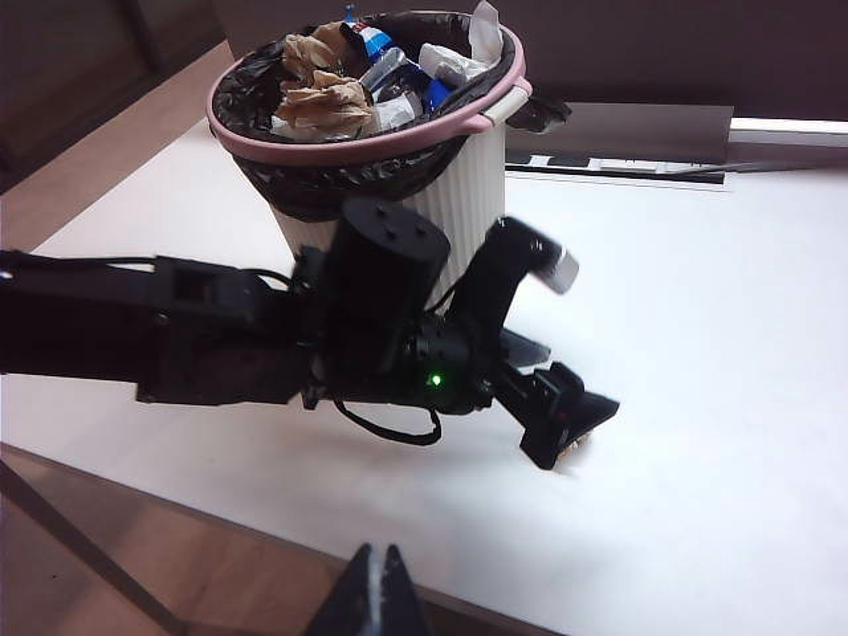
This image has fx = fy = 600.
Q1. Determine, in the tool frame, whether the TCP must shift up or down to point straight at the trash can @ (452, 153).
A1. down

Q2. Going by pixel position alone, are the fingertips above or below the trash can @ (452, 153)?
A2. below

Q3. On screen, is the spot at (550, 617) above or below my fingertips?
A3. below

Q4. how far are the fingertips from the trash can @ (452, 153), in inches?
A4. approximately 13.5 in

